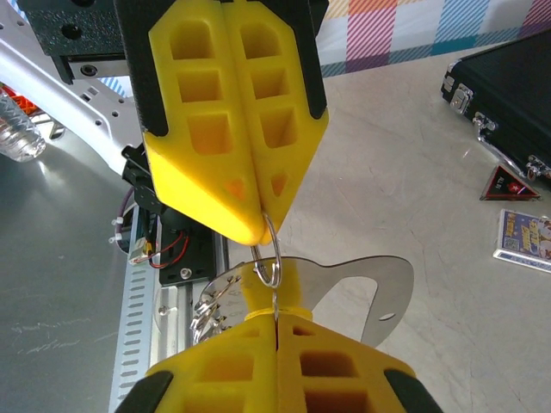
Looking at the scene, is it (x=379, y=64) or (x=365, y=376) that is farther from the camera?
(x=379, y=64)

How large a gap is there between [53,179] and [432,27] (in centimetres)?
73.1

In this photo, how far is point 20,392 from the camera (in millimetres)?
363

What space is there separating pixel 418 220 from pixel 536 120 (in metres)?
0.181

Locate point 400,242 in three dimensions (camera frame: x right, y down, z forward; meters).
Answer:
(0.157, 0.042, 0.410)

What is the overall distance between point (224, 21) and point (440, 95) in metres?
0.562

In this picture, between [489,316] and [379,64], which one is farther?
[379,64]

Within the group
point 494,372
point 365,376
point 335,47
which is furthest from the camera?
point 335,47

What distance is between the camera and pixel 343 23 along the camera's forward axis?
60.2 centimetres

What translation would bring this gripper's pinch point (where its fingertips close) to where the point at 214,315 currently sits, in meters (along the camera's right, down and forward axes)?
(-0.021, 0.002, 0.023)

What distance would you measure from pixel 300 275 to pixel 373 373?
5.2cm

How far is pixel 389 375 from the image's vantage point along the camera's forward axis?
0.061 m

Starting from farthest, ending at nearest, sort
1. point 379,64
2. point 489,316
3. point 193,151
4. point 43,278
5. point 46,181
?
1. point 379,64
2. point 46,181
3. point 43,278
4. point 489,316
5. point 193,151

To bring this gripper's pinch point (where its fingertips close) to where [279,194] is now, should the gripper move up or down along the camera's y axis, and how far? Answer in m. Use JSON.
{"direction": "up", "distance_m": 0.039}

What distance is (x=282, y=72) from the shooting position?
0.302 ft

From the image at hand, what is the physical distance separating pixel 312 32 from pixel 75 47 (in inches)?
3.05

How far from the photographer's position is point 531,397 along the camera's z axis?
0.305 metres

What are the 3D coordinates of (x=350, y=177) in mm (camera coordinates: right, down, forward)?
(112, -42, 476)

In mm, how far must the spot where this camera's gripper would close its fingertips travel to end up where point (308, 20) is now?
88

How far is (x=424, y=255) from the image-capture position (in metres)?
0.395

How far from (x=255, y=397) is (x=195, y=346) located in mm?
22

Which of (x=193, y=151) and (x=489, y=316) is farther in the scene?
(x=489, y=316)

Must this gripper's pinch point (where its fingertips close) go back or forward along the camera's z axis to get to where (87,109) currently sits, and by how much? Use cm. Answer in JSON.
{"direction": "forward", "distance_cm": 23.6}

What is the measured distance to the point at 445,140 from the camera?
0.494 meters

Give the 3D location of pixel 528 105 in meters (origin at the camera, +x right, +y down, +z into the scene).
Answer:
(0.321, -0.128, 0.419)

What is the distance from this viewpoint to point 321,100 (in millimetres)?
94

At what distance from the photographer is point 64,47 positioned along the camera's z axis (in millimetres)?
109
